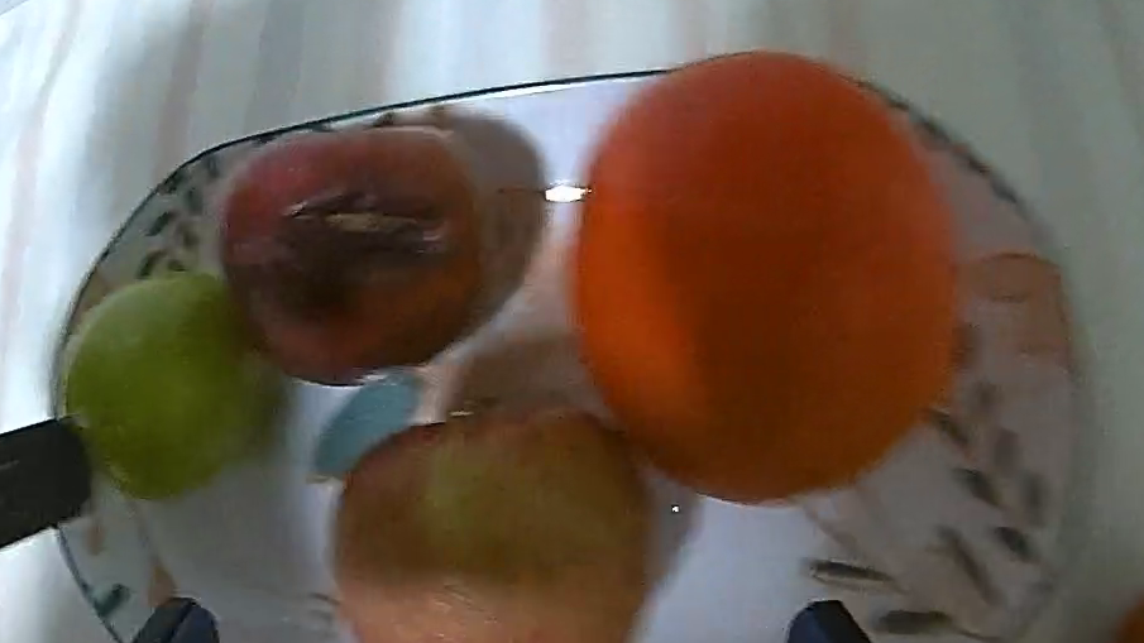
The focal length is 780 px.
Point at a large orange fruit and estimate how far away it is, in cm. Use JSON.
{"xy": [767, 229], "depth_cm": 11.1}
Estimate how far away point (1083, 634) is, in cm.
15.0
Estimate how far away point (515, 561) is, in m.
0.135
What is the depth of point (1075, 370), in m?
0.136
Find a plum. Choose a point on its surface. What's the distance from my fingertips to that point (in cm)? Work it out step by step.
Where the fingertips would meet: at (505, 610), depth ≈ 12.9 cm
Plum: at (353, 234), depth ≈ 14.7 cm
Ahead = object depth - fingertip depth = 14.7 - 12.9 = 1.8 cm
Right of the fingertips ≈ -2.9 cm
Down from the fingertips ≈ -6.8 cm
Straight-line distance = √(ahead² + right² + down²) = √(1.8² + (-2.9)² + (-6.8)²) = 7.6 cm
